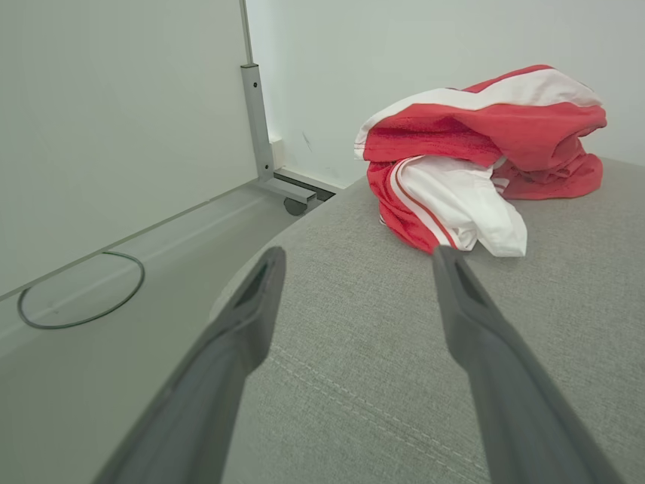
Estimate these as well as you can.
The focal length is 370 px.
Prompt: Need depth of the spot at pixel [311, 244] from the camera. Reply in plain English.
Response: From where the picture was taken, the spot at pixel [311, 244] is about 34.2 centimetres away.

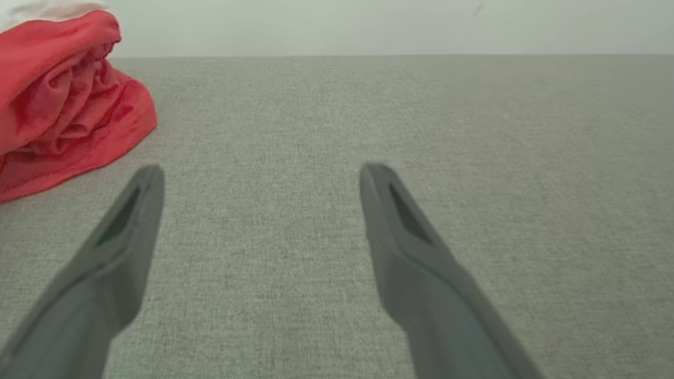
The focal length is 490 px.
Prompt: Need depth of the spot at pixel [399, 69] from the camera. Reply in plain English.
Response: From where the picture was taken, the spot at pixel [399, 69] is about 44.7 centimetres away.

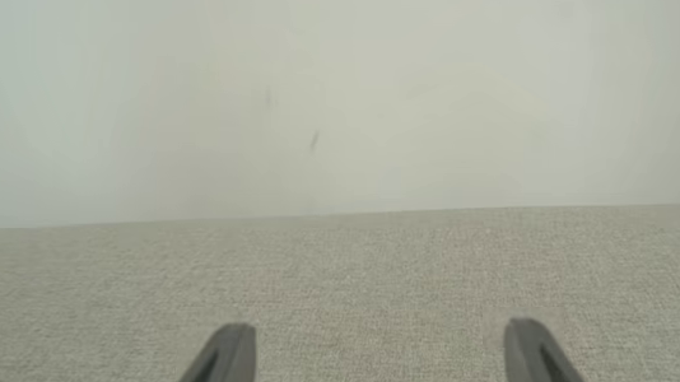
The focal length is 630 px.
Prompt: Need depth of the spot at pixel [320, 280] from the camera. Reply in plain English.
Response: From where the picture was taken, the spot at pixel [320, 280] is about 28.8 centimetres away.

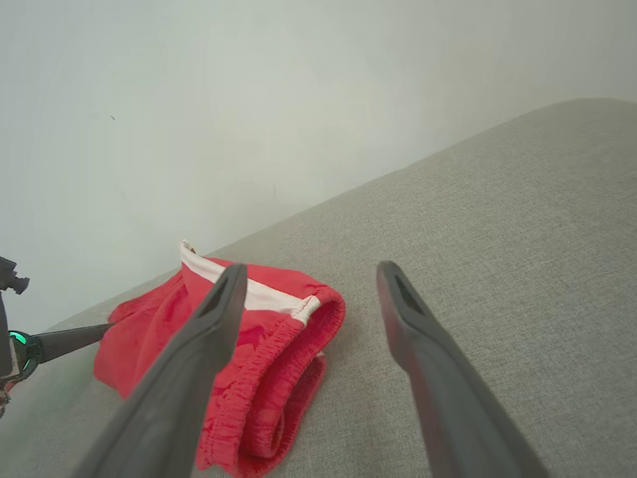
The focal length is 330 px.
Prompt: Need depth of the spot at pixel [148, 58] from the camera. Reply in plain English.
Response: From where the picture was taken, the spot at pixel [148, 58] is about 55.3 centimetres away.

